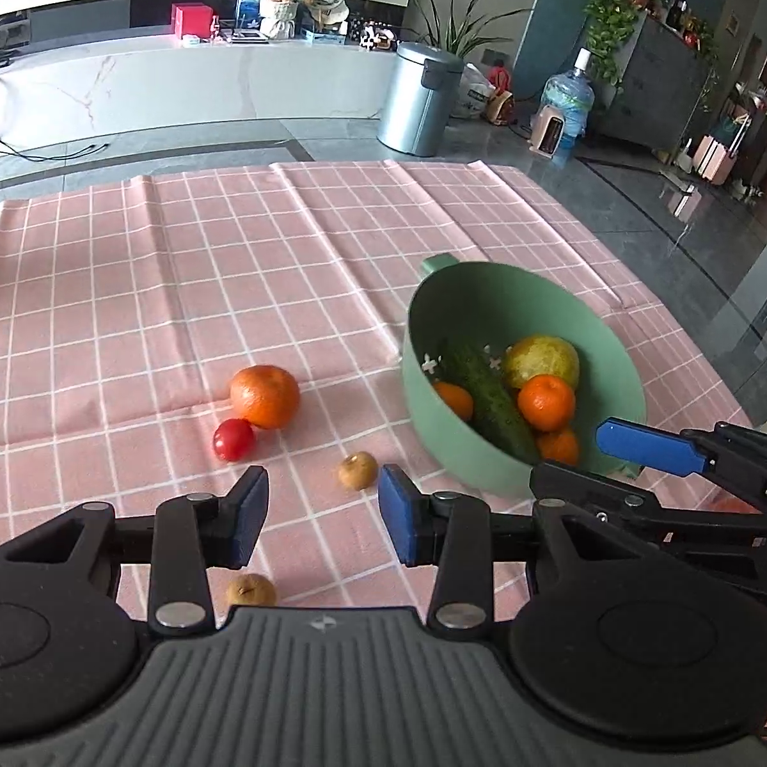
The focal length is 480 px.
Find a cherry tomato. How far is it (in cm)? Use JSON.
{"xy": [234, 439], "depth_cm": 29.6}
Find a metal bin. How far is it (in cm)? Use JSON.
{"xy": [418, 98], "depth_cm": 144.5}
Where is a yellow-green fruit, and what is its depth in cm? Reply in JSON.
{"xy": [540, 357], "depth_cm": 33.9}
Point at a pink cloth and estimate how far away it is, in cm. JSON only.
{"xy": [128, 293], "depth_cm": 38.9}
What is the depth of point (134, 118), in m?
1.409
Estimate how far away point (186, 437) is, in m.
0.312
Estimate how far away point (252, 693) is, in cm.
4.6
